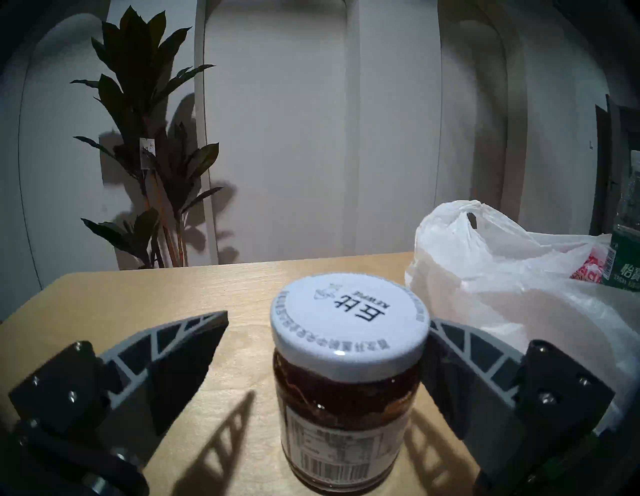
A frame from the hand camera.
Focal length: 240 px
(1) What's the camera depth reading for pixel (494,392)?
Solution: ~0.055 m.
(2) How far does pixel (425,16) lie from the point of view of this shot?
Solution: ~1.100 m.
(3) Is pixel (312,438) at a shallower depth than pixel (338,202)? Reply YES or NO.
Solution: YES.
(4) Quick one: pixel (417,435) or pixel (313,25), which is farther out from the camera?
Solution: Pixel (313,25).
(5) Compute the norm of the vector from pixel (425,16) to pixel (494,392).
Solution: ~1.793 m.
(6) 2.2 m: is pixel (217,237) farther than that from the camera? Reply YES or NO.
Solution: NO.
